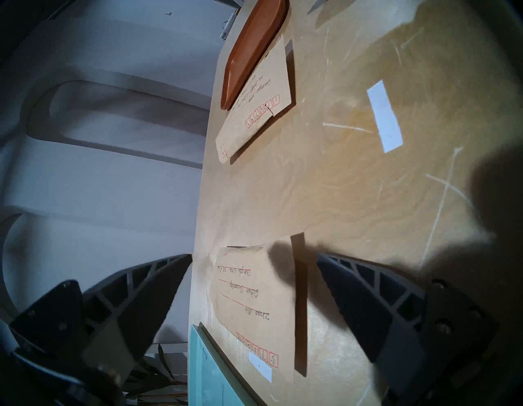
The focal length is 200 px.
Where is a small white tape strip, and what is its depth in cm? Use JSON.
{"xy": [387, 124], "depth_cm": 9.7}
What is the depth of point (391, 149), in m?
0.09
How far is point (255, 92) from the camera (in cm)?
22.3
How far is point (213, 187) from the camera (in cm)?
40.4
